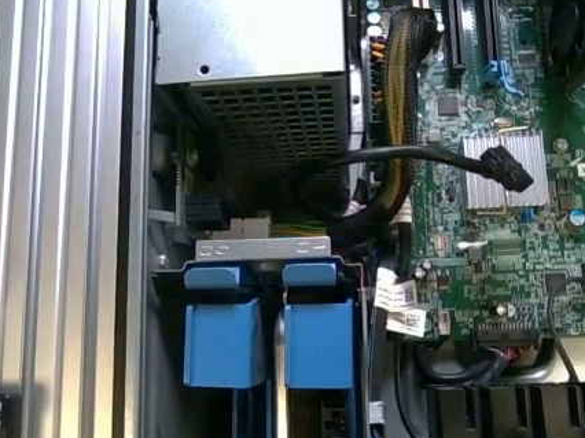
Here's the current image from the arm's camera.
Q1. Which one is more distant from the lens: the point at (201,339) or the point at (91,293)?
A1. the point at (91,293)

Q2. Which is at a greater distance from the camera, the point at (460,349) or the point at (203,247)?
A2. the point at (460,349)

Q3. camera to the point at (214,73) distance pls
A3. about 18.2 centimetres

Q4. How far away does the point at (414,223) sit from the point where this was shot?
A4. about 31.0 centimetres

Q5. distance camera the point at (199,96)
A5. about 19.1 centimetres

Q6. In the actual world, the point at (203,247) is how far from the point at (199,96)?
A6. about 5.3 centimetres

